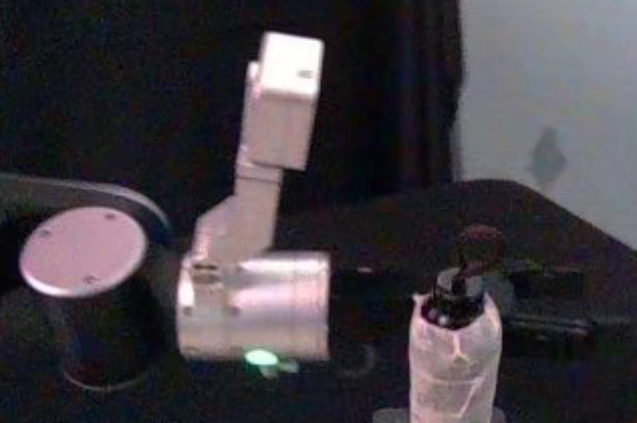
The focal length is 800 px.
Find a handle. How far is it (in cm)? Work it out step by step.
Position in the image: (452, 391)
Edge pixels: (410, 407), (492, 407)
Span in the image = 492 - 410 = 82 px
Physical span ~ 1.3 cm
Distance from the camera = focal length * physical span / span in the image = 800 * 1.3 / 82 = 12.7 cm
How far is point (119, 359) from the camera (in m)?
0.401
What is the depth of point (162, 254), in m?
0.402
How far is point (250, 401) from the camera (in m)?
0.565
